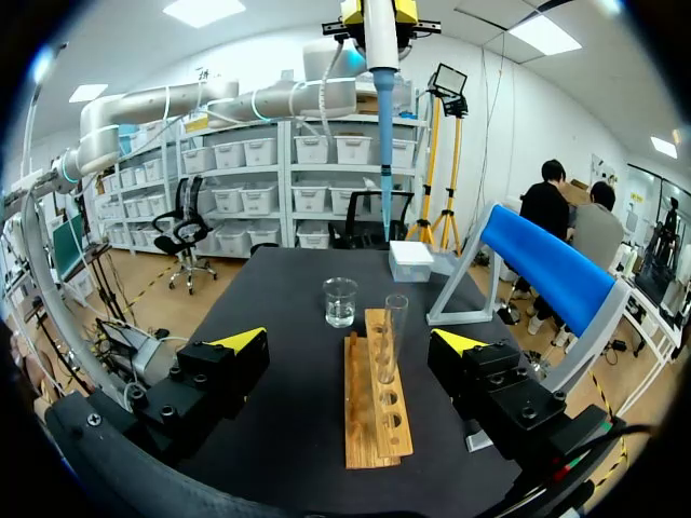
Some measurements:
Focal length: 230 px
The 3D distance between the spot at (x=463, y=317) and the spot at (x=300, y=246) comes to 176.5 cm.
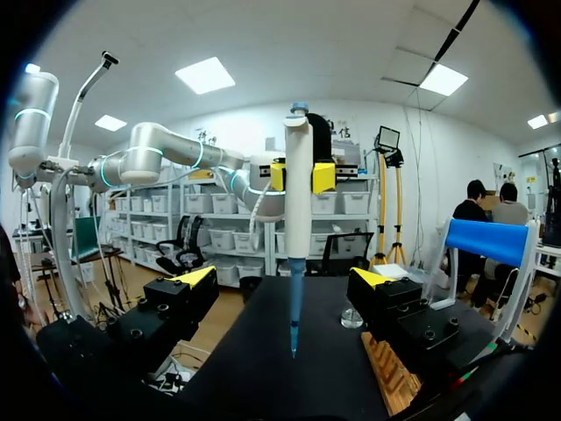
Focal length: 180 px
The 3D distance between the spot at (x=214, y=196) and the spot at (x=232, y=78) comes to 151.4 cm.
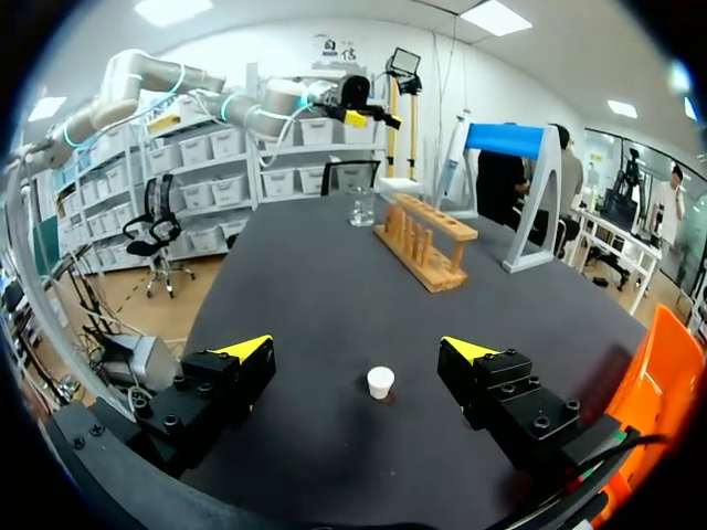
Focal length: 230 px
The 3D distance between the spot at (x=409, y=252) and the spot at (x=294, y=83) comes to 50.6 cm.
